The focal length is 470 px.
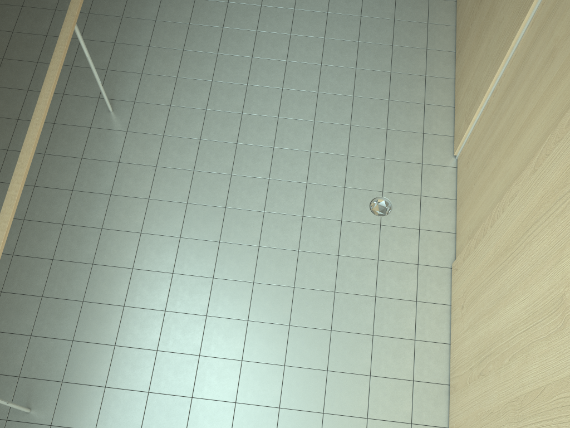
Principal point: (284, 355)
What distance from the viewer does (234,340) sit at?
3.60 meters

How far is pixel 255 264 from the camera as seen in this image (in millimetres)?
3786

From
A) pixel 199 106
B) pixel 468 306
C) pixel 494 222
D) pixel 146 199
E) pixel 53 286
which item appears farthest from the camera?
pixel 199 106

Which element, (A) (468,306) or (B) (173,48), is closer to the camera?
(A) (468,306)

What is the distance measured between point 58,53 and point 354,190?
2379mm

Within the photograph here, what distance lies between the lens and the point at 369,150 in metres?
4.12

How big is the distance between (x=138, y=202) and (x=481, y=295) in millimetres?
2777

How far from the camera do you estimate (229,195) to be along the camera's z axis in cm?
396

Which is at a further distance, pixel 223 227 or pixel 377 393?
pixel 223 227

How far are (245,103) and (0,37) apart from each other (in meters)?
2.41

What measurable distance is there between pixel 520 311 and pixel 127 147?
3424mm

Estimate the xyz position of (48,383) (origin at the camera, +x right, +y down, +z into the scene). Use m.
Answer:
(-1.74, 0.20, 3.48)

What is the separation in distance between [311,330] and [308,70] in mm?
2537

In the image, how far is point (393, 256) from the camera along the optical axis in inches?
151

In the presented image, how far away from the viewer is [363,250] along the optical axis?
384 centimetres

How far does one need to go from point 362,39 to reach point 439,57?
29.1 inches

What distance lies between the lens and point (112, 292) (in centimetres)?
370

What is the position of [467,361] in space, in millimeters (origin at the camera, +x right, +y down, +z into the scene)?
(1240, 42, 3218)

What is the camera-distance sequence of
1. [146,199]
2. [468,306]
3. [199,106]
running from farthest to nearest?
[199,106], [146,199], [468,306]

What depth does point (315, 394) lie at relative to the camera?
3.49 meters

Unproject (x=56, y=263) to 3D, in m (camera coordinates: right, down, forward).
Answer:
(-1.82, -0.73, 3.76)

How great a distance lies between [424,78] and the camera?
171 inches

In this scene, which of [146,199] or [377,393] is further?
[146,199]
